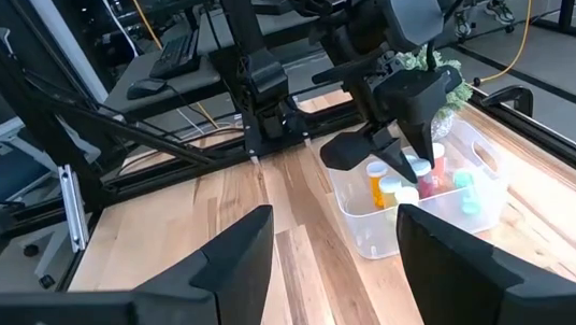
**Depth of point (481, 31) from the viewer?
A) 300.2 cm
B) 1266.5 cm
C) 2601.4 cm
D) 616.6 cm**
A) 300.2 cm

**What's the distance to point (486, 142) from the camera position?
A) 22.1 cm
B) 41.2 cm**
B) 41.2 cm

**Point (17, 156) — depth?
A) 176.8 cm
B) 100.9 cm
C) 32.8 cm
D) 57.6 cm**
A) 176.8 cm

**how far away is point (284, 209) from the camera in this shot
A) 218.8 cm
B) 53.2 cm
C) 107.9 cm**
B) 53.2 cm

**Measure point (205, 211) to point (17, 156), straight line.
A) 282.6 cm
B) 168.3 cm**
B) 168.3 cm

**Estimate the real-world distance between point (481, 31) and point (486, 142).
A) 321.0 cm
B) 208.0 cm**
A) 321.0 cm

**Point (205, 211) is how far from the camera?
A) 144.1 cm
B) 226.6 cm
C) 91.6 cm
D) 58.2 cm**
D) 58.2 cm

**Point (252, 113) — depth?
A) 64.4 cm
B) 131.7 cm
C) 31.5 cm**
A) 64.4 cm

